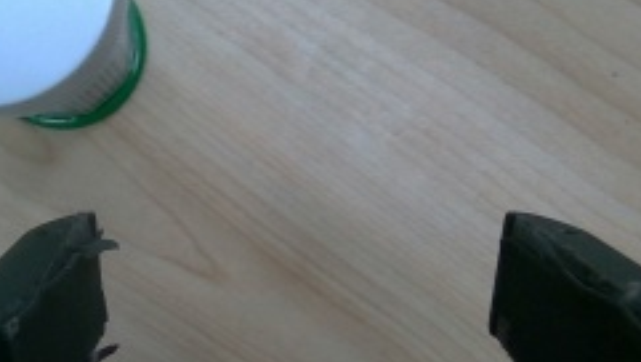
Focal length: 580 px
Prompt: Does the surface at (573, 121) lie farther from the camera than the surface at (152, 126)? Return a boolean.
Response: True

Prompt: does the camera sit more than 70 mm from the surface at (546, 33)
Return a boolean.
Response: True

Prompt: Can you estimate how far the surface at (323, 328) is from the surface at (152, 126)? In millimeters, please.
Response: About 65 mm.

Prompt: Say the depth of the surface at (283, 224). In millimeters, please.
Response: About 141 mm.

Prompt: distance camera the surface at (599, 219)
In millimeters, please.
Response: The surface at (599, 219) sits about 158 mm away.

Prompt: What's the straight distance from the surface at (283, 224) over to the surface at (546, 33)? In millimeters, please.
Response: Somewhere around 81 mm.

